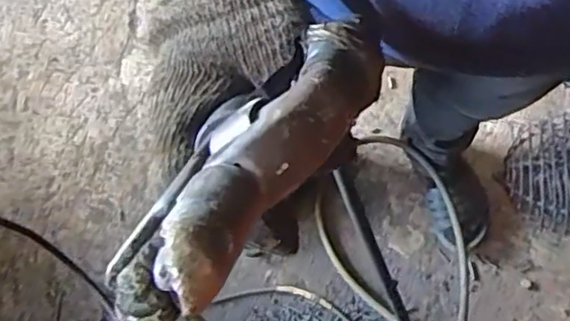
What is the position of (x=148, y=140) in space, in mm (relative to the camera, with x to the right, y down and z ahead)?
(-270, -40, 1256)

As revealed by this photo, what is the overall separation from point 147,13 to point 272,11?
1.111 meters

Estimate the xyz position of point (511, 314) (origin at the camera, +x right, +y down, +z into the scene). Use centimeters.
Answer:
(40.9, 27.7, 113.7)

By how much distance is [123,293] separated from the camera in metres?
0.179

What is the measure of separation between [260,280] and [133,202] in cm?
28.3

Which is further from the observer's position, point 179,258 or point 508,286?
point 508,286

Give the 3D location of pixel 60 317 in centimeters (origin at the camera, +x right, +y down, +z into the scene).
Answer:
(-40.2, 28.0, 115.5)

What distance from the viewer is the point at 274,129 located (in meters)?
0.206

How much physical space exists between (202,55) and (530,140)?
3.253 feet

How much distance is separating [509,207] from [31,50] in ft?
3.301

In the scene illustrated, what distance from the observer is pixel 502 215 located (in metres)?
1.186

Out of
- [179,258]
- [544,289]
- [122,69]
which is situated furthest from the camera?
[122,69]

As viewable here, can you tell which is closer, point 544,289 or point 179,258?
point 179,258

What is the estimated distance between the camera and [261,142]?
0.673 feet

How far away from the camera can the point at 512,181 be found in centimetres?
116.0

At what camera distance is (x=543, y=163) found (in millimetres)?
1110

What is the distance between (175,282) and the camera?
0.556 ft

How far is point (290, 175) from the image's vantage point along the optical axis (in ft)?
0.684

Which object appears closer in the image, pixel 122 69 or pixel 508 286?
pixel 508 286

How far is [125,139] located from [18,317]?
37.3 cm

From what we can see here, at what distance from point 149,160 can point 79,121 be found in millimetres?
163

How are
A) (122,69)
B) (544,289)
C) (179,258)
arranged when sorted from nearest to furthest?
1. (179,258)
2. (544,289)
3. (122,69)

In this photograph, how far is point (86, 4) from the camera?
4.369 feet
